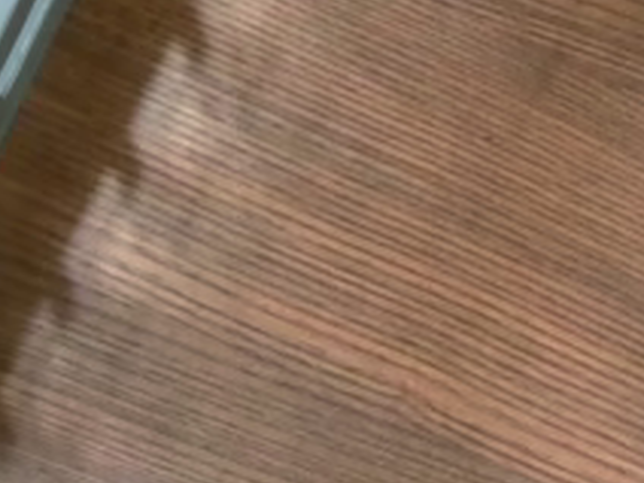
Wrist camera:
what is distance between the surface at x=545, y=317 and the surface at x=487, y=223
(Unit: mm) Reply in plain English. Straight-line distance, the surface at x=545, y=317 to the surface at x=487, y=223: 28 mm.
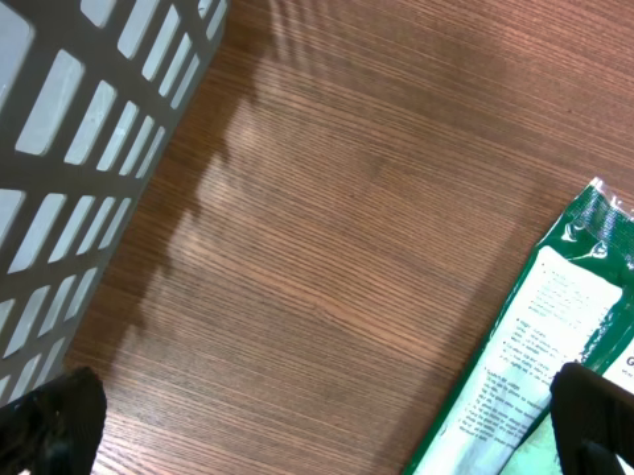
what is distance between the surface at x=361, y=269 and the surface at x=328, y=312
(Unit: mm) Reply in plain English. Straight-line distance, the surface at x=361, y=269 to the surface at x=328, y=312: 32 mm.
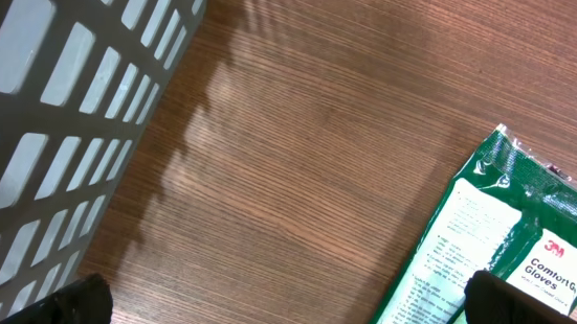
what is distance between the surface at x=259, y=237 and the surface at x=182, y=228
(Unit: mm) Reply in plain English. Straight-line distance, the surface at x=259, y=237 to the surface at x=182, y=228: 57 mm.
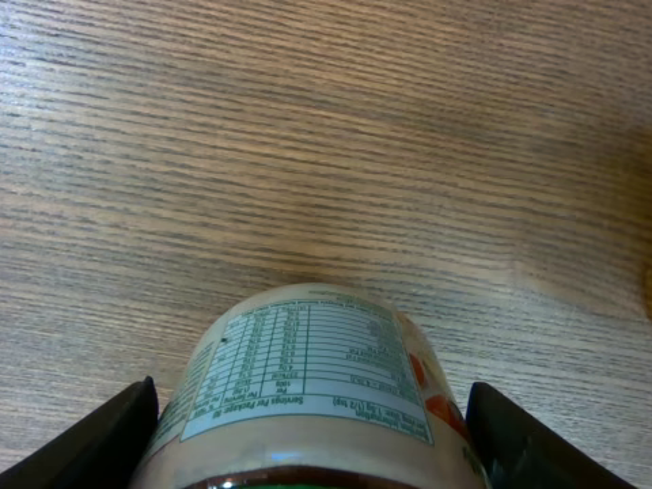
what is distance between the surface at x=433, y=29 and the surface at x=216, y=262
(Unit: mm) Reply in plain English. Straight-line distance, the surface at x=433, y=29 to the surface at x=216, y=262: 97 mm.
